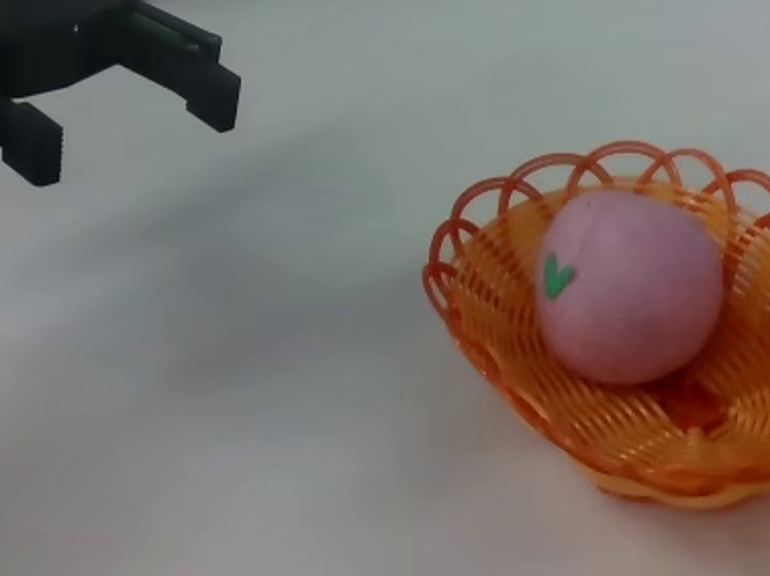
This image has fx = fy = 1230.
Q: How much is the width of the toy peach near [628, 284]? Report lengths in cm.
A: Roughly 6.0 centimetres.
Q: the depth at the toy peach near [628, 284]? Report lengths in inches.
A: Roughly 15.7 inches.
